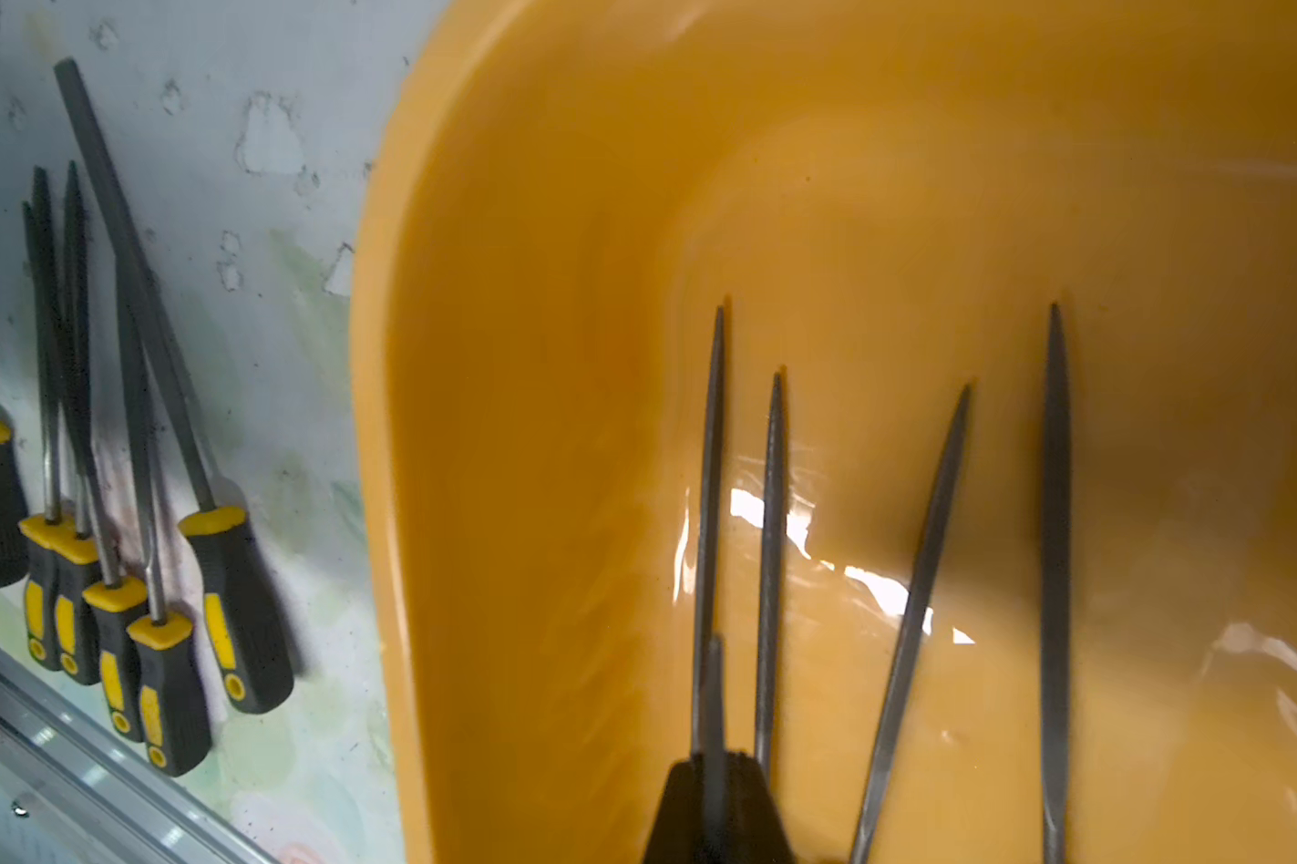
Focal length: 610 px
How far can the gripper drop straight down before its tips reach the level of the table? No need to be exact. 5 cm
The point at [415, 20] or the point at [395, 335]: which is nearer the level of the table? The point at [415, 20]
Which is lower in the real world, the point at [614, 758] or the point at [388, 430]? The point at [614, 758]
